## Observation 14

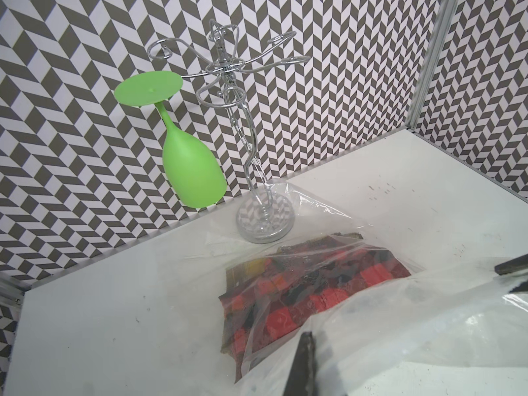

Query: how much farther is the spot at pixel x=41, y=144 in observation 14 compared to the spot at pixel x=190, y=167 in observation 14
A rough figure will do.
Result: About 6 cm
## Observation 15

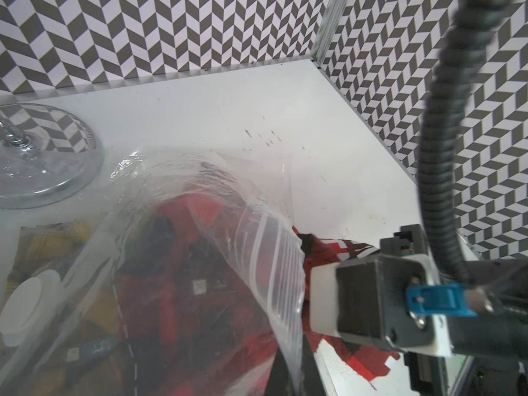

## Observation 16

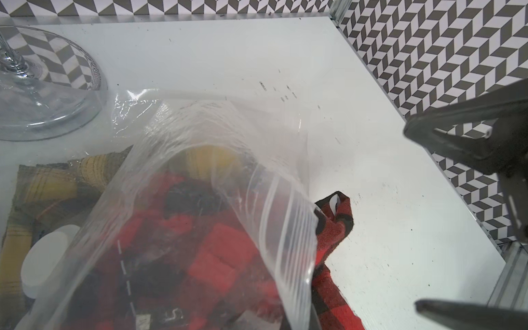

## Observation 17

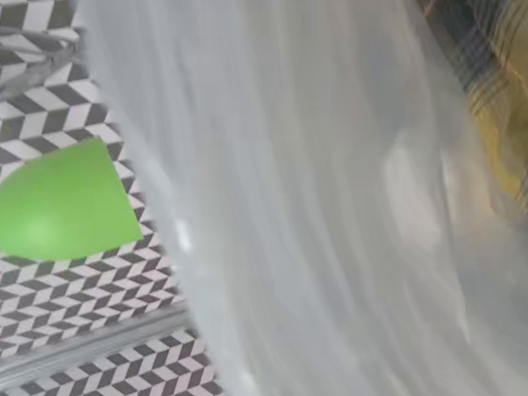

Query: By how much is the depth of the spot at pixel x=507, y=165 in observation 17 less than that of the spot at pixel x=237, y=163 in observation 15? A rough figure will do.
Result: 19 cm
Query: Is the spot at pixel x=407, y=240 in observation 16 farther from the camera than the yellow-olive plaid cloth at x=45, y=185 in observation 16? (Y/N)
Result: Y
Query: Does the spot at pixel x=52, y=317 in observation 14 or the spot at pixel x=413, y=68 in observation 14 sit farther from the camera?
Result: The spot at pixel x=413, y=68 in observation 14
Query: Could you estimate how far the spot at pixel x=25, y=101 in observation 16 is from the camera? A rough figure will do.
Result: About 29 cm
